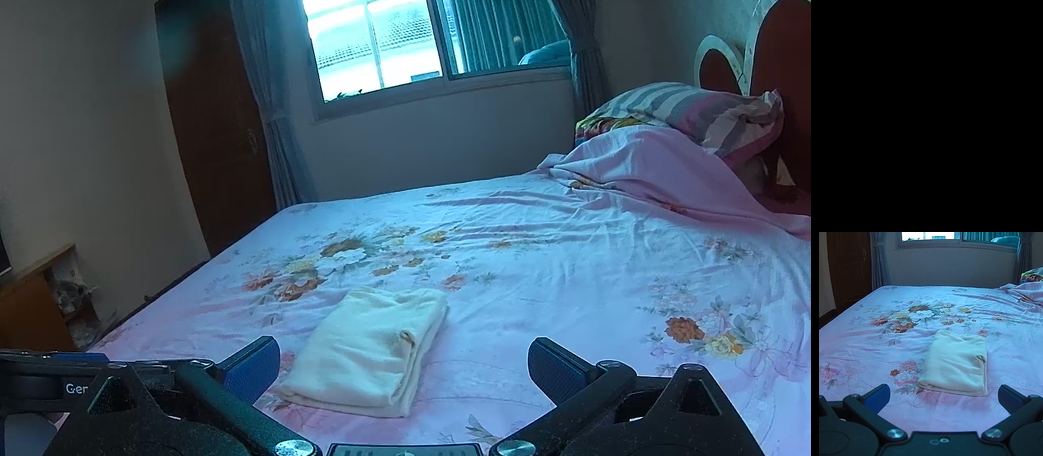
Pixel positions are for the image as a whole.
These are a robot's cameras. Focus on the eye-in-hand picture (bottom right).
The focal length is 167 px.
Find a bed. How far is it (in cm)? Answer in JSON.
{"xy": [837, 356], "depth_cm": 57.2}
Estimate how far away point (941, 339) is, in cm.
61.3
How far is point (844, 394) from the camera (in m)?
0.409
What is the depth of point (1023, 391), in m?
0.429
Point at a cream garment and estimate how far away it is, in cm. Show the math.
Location: (956, 367)
Edges: (925, 358), (986, 367)
Size in the image = sqrt((986 - 925)**2 + (367 - 358)**2) = 62 px
Physical size ~ 18.6 cm
Depth = focal length * physical size / size in the image = 167 * 18.6 / 62 = 50.1 cm
